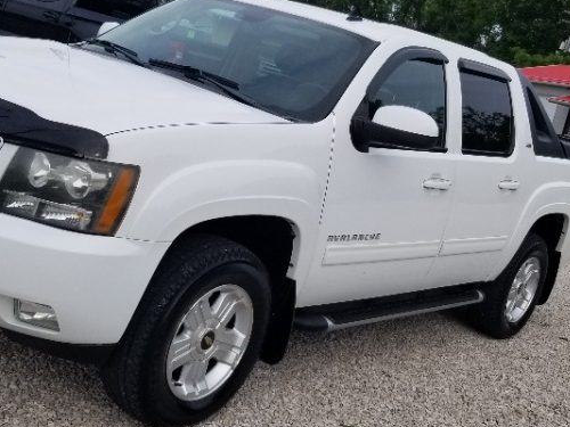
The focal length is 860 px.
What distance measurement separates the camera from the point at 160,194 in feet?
10.6

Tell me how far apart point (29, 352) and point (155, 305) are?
3.70ft

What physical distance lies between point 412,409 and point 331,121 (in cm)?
171

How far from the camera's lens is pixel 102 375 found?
11.7ft

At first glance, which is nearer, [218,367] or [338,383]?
[218,367]

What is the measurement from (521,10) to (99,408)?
6922 centimetres

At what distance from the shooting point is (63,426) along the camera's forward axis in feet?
11.9

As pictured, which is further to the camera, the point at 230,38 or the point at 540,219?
the point at 540,219

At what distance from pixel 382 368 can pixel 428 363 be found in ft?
1.40

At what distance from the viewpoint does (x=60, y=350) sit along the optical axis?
128 inches

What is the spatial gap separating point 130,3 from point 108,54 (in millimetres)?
8360

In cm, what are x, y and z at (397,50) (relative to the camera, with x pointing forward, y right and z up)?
(450, 59, 86)

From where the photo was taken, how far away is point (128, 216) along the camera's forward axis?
3159 millimetres

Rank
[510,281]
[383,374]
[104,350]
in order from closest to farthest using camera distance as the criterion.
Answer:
[104,350] < [383,374] < [510,281]

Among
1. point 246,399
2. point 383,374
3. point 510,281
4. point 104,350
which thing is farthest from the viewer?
point 510,281

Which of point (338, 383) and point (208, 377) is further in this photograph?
point (338, 383)

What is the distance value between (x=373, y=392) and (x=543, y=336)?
256 cm

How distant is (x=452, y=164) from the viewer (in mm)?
4811

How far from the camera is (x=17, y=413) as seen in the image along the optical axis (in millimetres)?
3626

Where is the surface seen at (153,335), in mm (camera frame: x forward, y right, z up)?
(3352, -512, -474)

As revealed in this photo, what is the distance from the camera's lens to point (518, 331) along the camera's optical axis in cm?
660

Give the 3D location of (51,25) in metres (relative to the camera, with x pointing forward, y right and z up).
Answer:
(11.97, -3.25, 2.62)

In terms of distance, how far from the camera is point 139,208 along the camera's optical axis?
3176 mm
